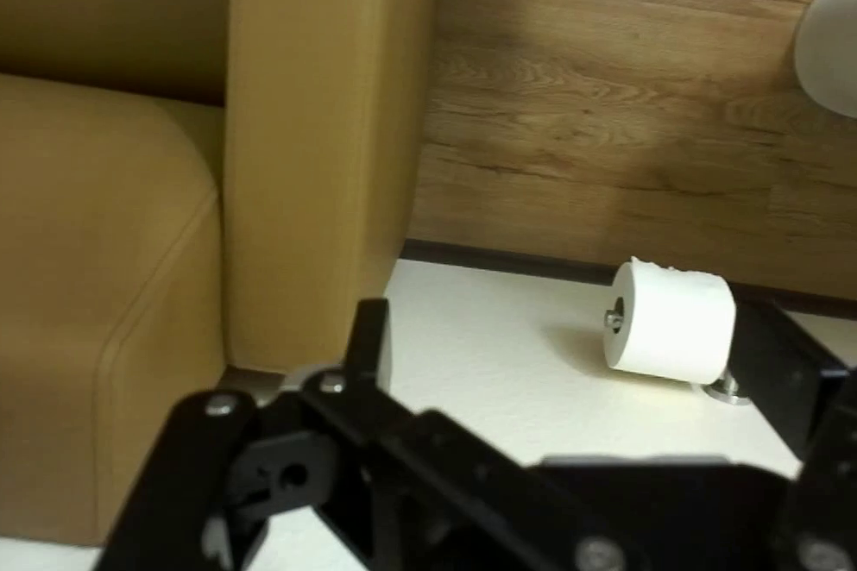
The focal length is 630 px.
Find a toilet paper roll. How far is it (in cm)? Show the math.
Position in the image: (677, 320)
Edges: (659, 377), (678, 270)
Span in the image = √((678 − 659)² + (377 − 270)²) = 109 px
Actual span ≈ 11.5 cm
Distance from the camera = focal length × actual span ÷ span in the image = 630 × 11.5 ÷ 109 = 66.5 cm
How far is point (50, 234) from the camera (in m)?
0.395
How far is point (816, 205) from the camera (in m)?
1.135
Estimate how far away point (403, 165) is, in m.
0.747
